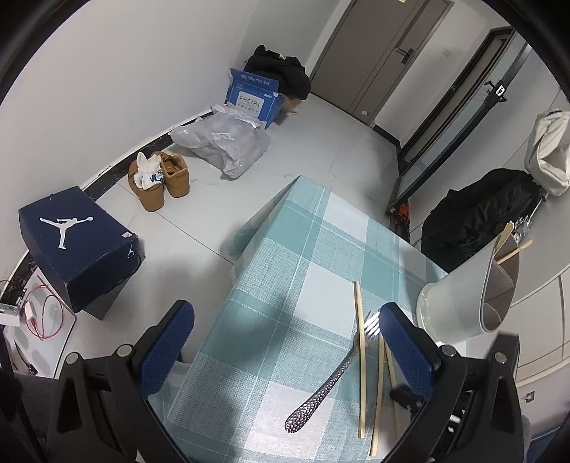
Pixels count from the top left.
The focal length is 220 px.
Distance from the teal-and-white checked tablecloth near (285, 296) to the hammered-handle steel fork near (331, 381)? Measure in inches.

4.0 inches

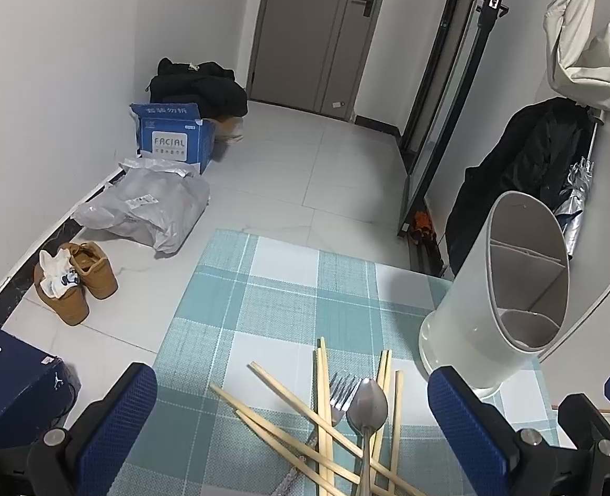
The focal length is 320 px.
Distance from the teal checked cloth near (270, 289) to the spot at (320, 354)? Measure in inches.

3.6 inches

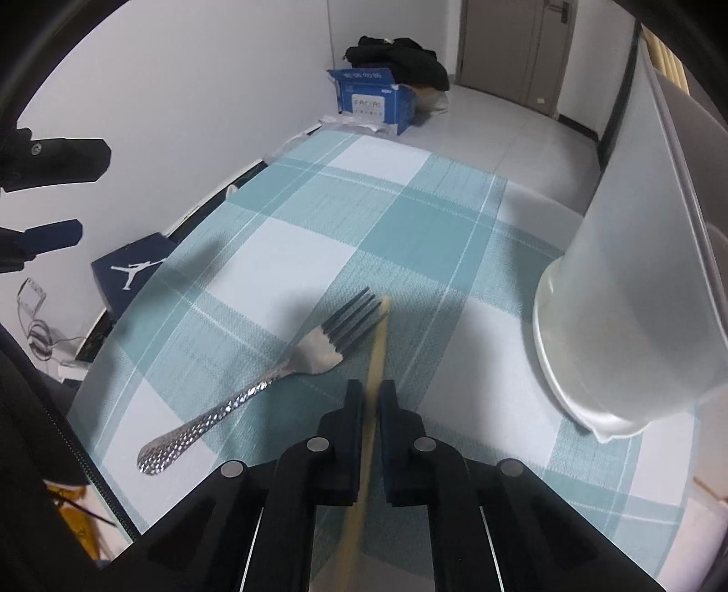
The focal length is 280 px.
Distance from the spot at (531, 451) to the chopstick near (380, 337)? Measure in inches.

3.6 inches

